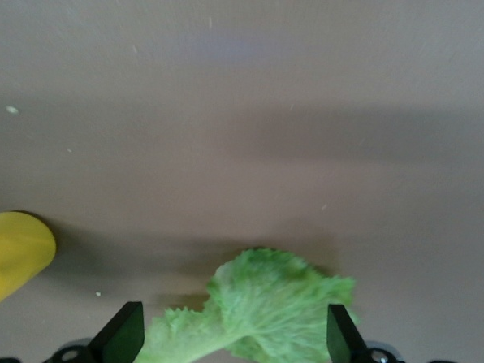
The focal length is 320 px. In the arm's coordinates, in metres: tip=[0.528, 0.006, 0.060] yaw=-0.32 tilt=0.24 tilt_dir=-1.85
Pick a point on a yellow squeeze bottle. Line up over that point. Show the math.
Yellow squeeze bottle: at (26, 245)
Spot straight below the gripper: (241, 252)
Error right in the image ≈ -0.130 m
Error up in the image ≈ 0.020 m
Image right, in the arm's axes = (cos(yaw), sin(yaw)) = (cos(-0.32), sin(-0.32)) = (0.949, -0.315)
Image up, in the arm's axes = (-sin(yaw), cos(yaw)) = (0.315, 0.949)
Move = error right × image right + error up × image up = -0.130 × (0.949, -0.315) + 0.020 × (0.315, 0.949) = (-0.117, 0.060) m
New position = tip + move = (0.528, 0.006) + (-0.117, 0.060) = (0.411, 0.066) m
Length of the move = √((-0.117)² + 0.060²) = 0.131 m
Lined up to begin with (within 0.02 m)? 0.131 ≥ 0.02, so no
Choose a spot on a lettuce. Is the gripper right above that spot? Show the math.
Lettuce: at (265, 312)
Spot straight below the gripper: (241, 252)
Error right in the image ≈ 0.016 m
Error up in the image ≈ -0.039 m
Image right, in the arm's axes = (cos(yaw), sin(yaw)) = (cos(-0.32), sin(-0.32)) = (0.949, -0.315)
Image up, in the arm's axes = (-sin(yaw), cos(yaw)) = (0.315, 0.949)
Move = error right × image right + error up × image up = 0.016 × (0.949, -0.315) + (-0.039) × (0.315, 0.949) = (0.003, -0.042) m
New position = tip + move = (0.528, 0.006) + (0.003, -0.042) = (0.531, -0.036) m
Length of the move = √(0.003² + (-0.042)²) = 0.042 m
Lined up (within 0.02 m)? 0.042 ≥ 0.02, so no
